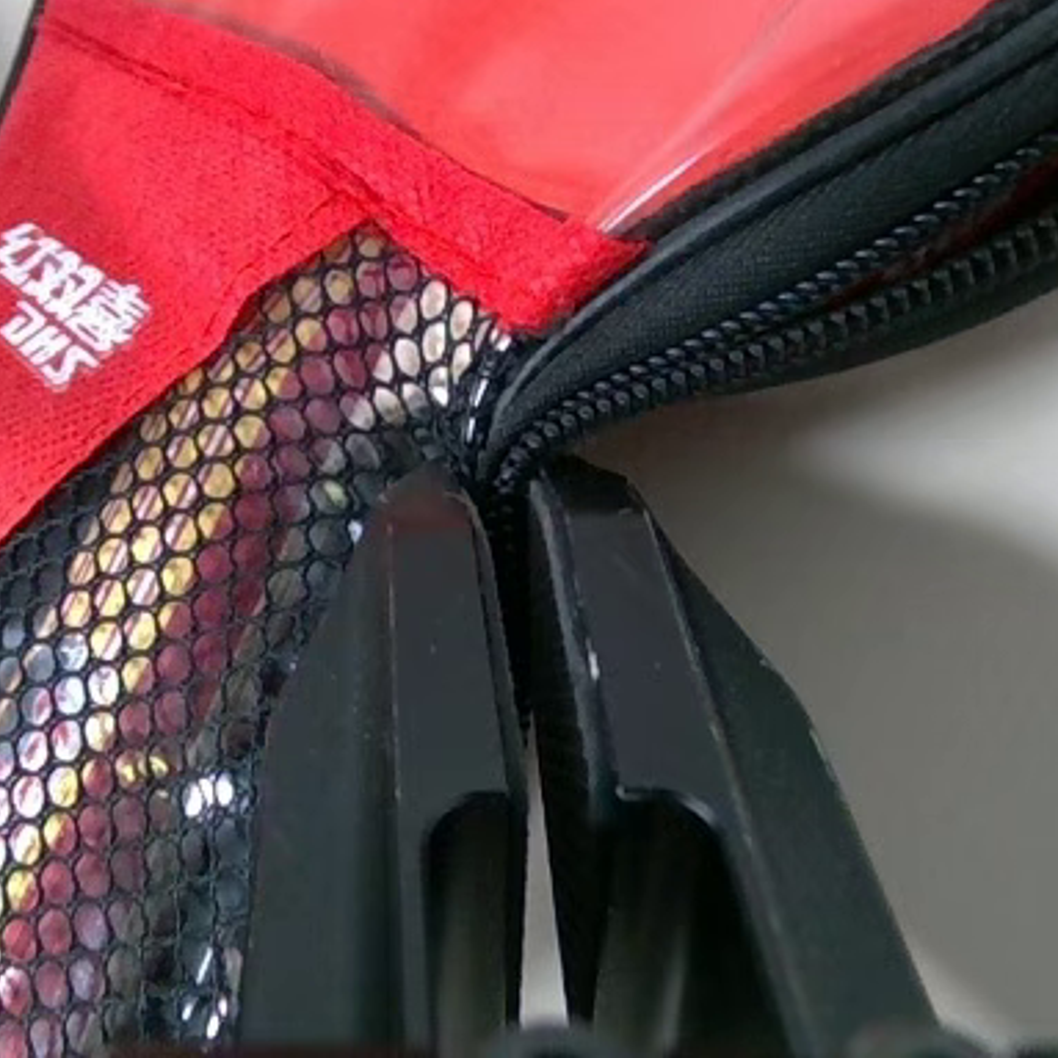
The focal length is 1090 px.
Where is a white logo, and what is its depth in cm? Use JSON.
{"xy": [75, 313], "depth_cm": 13.0}
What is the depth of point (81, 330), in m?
0.129
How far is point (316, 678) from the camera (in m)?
0.068
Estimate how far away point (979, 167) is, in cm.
7.4
